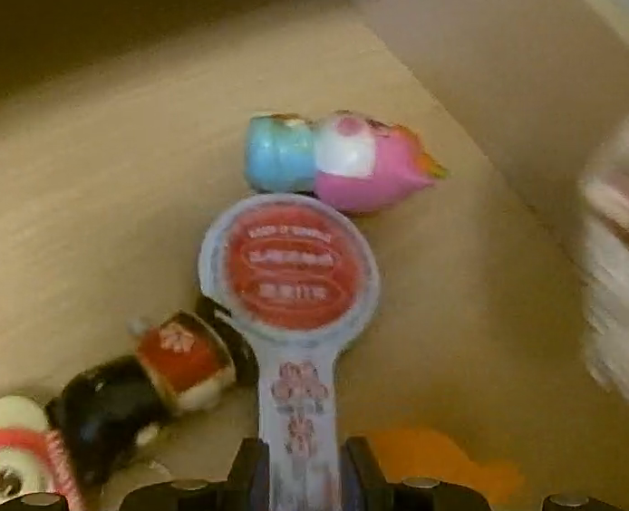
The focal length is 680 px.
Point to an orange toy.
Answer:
(437, 463)

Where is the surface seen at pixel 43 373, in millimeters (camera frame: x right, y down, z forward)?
(-95, 40, 221)

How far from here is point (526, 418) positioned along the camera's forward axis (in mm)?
263

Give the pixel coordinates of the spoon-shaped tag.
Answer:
(290, 326)

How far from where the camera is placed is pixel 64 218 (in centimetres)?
24.9

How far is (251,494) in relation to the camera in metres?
0.10

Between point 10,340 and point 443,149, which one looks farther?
point 443,149

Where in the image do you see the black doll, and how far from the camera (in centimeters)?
(145, 394), 20.6 centimeters

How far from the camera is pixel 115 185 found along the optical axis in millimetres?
261

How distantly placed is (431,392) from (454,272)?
0.06m

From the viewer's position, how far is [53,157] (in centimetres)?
25.9

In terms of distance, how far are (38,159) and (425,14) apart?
188 mm

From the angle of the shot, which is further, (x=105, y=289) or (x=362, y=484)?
(x=105, y=289)

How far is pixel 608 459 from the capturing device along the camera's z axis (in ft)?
0.86

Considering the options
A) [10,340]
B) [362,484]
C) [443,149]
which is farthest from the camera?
[443,149]

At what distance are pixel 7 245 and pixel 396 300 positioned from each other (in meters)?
0.15

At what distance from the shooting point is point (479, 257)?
292 millimetres

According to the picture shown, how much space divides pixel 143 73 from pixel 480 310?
0.590ft

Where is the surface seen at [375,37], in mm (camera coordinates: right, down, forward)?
(31, -112, 334)

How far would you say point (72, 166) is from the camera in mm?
260
